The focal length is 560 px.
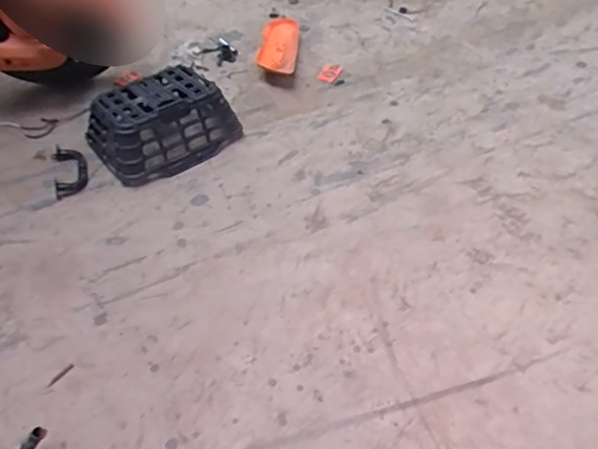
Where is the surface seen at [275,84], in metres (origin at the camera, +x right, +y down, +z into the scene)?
(-0.063, -0.372, 1.474)

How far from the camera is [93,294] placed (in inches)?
40.18

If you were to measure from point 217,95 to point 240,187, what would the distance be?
22.6cm

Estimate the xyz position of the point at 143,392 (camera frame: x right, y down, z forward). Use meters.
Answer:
(-0.251, 0.270, 0.901)

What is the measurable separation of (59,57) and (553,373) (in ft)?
3.878

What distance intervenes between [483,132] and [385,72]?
340mm

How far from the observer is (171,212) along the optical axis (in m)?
1.156

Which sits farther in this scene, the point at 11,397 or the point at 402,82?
the point at 402,82

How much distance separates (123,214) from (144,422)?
0.449 meters

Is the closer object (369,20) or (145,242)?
(145,242)

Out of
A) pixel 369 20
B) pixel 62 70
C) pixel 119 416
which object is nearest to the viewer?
pixel 119 416

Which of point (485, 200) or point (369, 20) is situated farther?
point (369, 20)

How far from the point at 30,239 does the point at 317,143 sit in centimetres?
64.7

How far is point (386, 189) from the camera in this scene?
3.966 feet

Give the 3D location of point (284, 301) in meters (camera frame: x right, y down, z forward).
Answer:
(-0.027, 0.141, 1.022)

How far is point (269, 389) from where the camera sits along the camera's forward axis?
90.3cm

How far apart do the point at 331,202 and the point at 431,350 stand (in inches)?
15.31

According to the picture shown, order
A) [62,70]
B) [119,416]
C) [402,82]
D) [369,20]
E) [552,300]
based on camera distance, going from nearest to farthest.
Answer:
1. [119,416]
2. [552,300]
3. [62,70]
4. [402,82]
5. [369,20]

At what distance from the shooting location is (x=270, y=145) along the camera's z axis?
130.2 centimetres

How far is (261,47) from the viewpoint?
1.525 m

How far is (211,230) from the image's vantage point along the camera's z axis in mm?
1125

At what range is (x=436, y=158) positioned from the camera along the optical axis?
1.281 m

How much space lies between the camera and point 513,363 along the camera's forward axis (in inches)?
36.43
